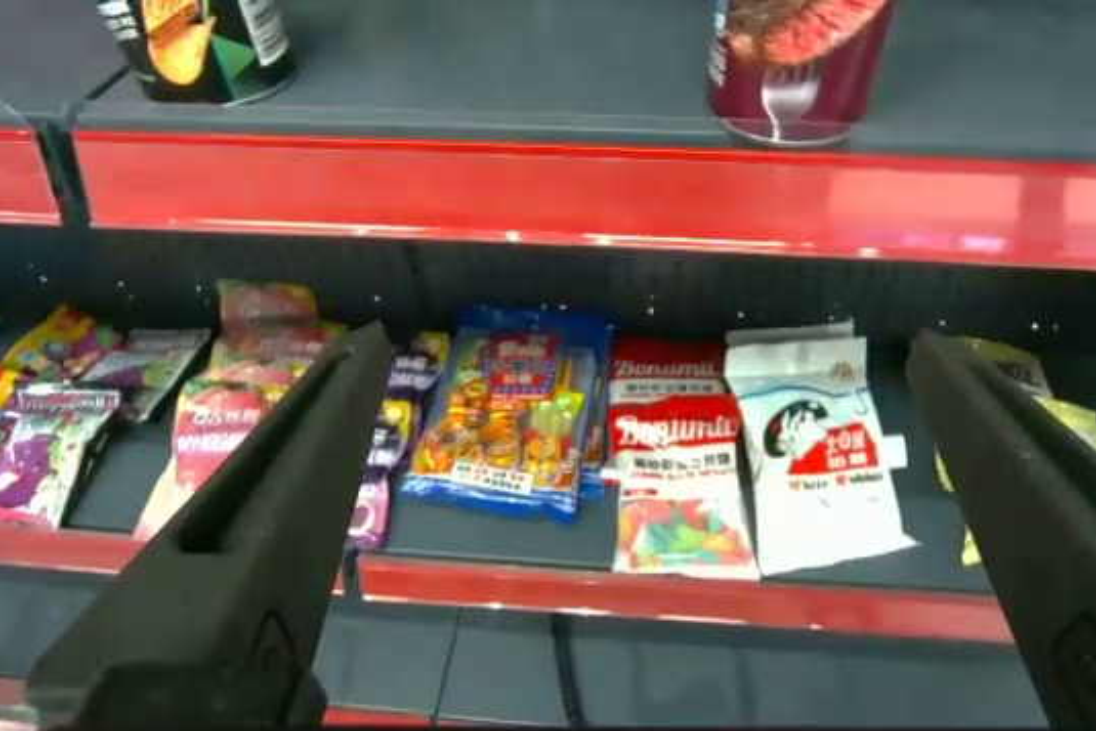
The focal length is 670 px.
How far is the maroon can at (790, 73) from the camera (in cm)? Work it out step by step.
Physical span ≈ 6.2 cm
Edge pixels: (709, 73), (875, 73)
Span in the image = 875 - 709 = 166 px
Distance = focal length * physical span / span in the image = 670 * 6.2 / 166 = 25.0 cm
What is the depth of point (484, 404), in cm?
65.2
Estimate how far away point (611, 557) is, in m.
0.587
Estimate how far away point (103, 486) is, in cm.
66.2
